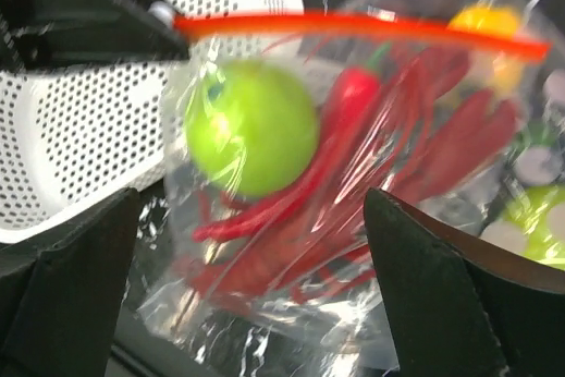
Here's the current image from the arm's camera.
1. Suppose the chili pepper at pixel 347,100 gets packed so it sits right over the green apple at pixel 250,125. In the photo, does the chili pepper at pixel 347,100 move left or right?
left
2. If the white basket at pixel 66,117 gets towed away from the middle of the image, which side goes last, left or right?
right
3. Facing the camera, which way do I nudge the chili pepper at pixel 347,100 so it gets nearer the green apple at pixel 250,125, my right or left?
right
